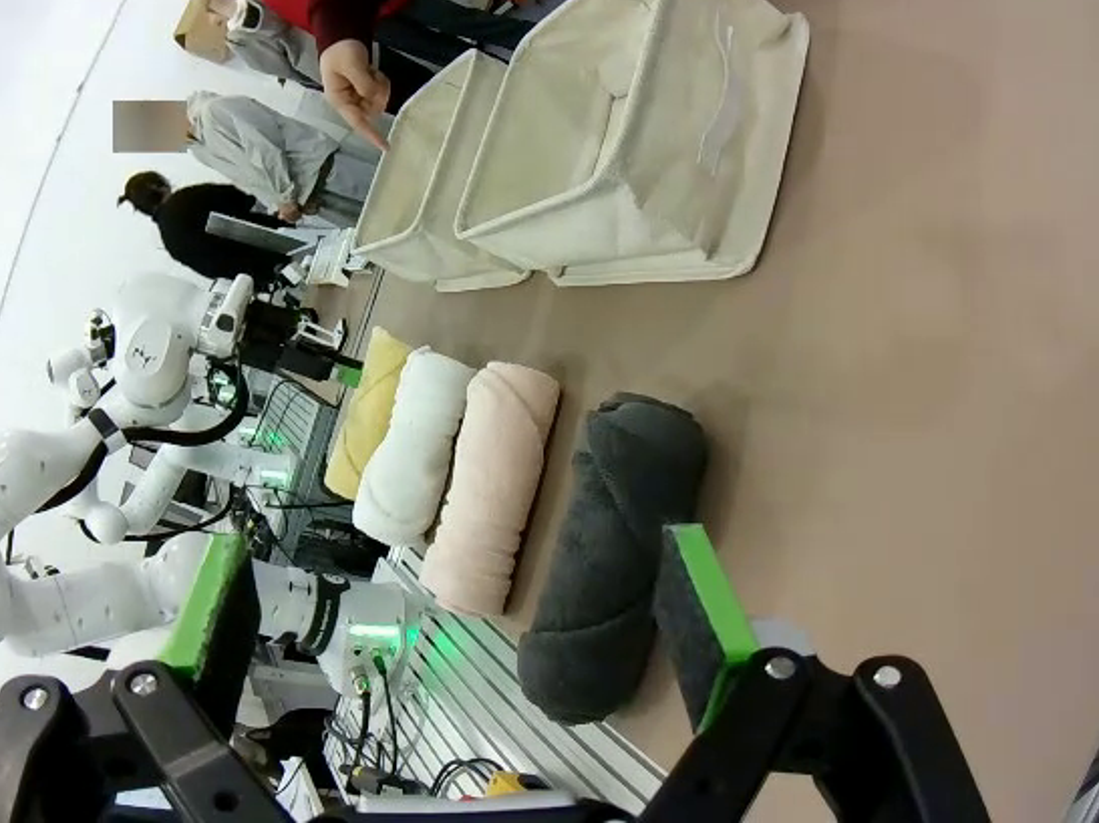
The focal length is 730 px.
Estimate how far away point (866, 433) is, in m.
0.347
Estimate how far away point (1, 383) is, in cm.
402.9
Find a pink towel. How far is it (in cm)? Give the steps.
Location: (467, 566)
Endpoints: (459, 610), (520, 368)
Span in the image = √((520 - 459)² + (610 - 368)²) = 250 px
Physical span ≈ 21.0 cm
Distance = focal length · physical span / span in the image = 730 · 21.0 / 250 = 61.3 cm
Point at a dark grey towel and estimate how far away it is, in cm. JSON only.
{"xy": [639, 469], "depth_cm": 41.7}
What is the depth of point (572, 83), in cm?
69.2
